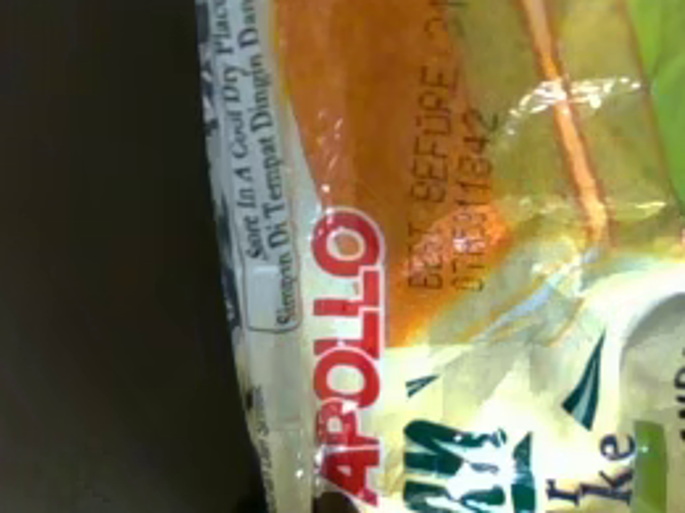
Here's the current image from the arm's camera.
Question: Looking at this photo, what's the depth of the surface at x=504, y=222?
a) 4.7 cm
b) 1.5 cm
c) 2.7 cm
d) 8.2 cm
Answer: d) 8.2 cm

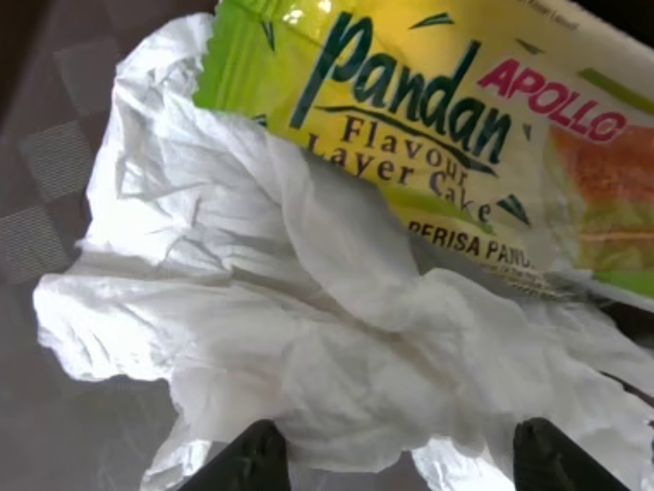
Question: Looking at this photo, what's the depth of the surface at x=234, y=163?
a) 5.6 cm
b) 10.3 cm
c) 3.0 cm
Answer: b) 10.3 cm

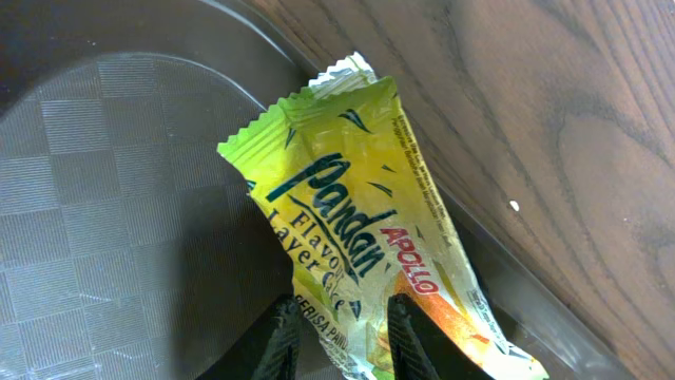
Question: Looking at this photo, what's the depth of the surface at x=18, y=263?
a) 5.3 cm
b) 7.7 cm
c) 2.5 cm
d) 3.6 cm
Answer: b) 7.7 cm

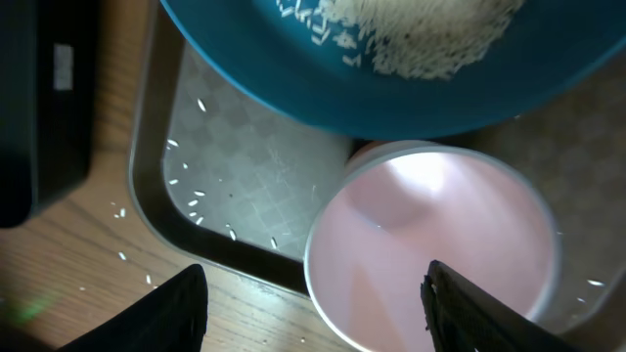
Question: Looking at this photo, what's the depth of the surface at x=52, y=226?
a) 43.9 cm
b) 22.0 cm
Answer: b) 22.0 cm

